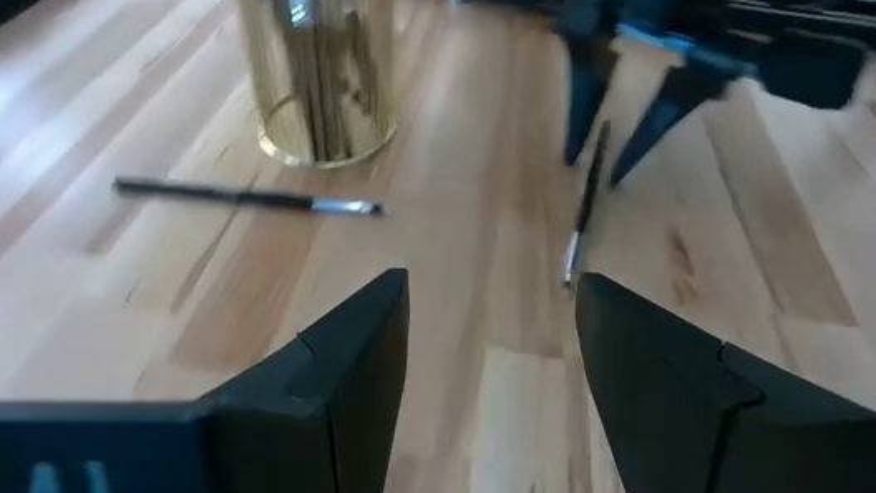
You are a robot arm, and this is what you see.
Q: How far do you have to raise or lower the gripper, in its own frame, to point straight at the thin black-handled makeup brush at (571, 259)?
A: down: 63 mm
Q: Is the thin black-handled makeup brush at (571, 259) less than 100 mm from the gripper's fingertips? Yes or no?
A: no
